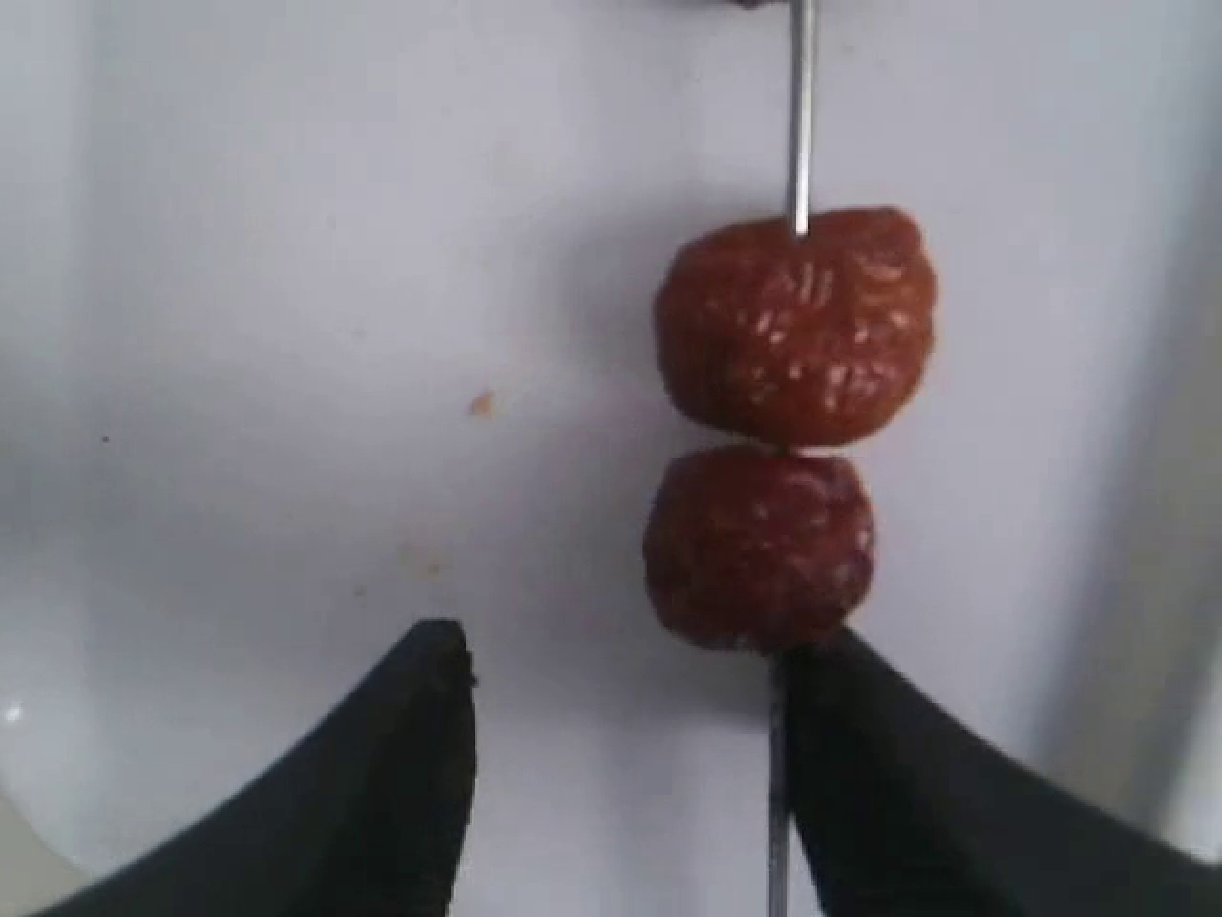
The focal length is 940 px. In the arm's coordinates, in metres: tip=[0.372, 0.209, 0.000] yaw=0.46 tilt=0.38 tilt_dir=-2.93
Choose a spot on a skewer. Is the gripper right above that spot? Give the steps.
Skewer: pixel (804, 27)
Going straight down, the gripper lands at: (647, 645)
Gap right in the picture ≈ 0.015 m
Gap up in the picture ≈ 0.080 m
Picture right, in the arm's axes = (cos(yaw), sin(yaw)) = (cos(0.46), sin(0.46)) = (0.896, 0.444)
Picture up, in the arm's axes = (-sin(yaw), cos(yaw)) = (-0.444, 0.896)
Move = gap right · picture right + gap up · picture up = 0.015 · (0.896, 0.444) + 0.080 · (-0.444, 0.896) = (-0.022, 0.078) m
Target = tip + move = (0.372, 0.209) + (-0.022, 0.078) = (0.350, 0.287) m
Distance to move = √((-0.022)² + 0.078²) = 0.081 m
Lined up (within 0.02 m)? 0.081 ≥ 0.02, so no
